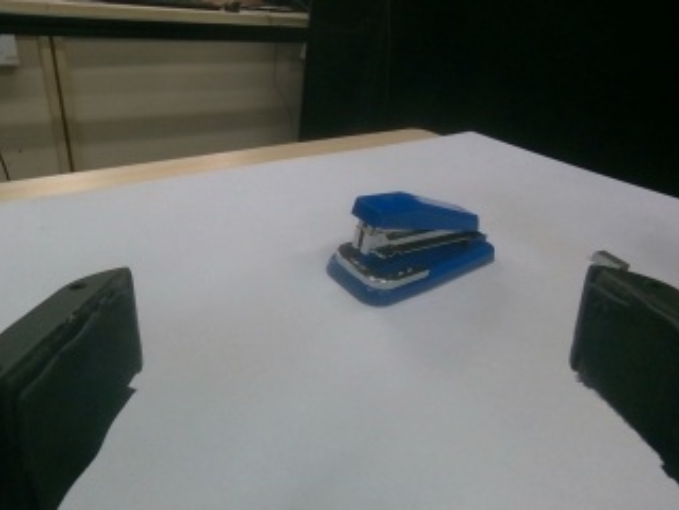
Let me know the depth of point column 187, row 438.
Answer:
194 mm
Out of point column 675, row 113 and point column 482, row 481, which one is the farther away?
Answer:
point column 675, row 113
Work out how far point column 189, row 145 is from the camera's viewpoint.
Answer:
1599 mm
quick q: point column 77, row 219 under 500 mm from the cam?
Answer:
yes
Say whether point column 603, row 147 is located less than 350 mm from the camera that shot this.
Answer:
no
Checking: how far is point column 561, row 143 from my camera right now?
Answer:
906 mm
